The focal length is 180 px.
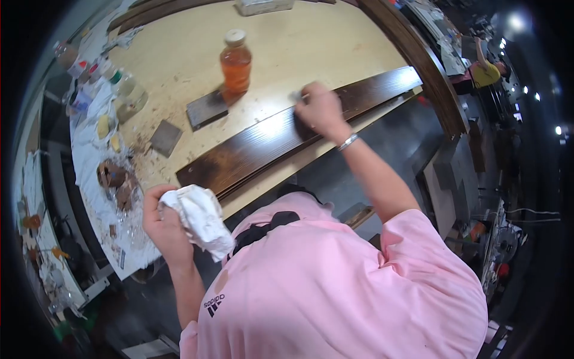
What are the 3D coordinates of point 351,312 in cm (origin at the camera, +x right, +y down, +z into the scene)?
(5.6, 12.0, 13.4)

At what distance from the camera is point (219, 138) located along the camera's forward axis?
42.8 cm

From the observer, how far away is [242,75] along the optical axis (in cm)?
35.3

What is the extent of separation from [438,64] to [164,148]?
1.110 meters

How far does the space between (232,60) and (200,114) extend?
6.35 inches

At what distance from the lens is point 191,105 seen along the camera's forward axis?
15.19 inches

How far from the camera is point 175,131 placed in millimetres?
375

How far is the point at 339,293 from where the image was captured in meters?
0.154

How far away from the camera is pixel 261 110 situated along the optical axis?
1.497 feet

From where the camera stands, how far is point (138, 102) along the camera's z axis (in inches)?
13.39

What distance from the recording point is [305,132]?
1.313ft

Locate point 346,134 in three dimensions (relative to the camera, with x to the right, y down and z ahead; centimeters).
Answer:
(10.6, -9.6, 34.2)

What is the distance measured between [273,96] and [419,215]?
0.446 metres

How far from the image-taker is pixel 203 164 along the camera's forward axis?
33.5 cm

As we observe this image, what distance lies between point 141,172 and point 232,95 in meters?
0.320

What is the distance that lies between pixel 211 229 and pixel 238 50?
0.330m

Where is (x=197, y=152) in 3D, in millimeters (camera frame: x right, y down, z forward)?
(-235, -77, 410)

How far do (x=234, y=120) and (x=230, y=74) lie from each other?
0.418ft
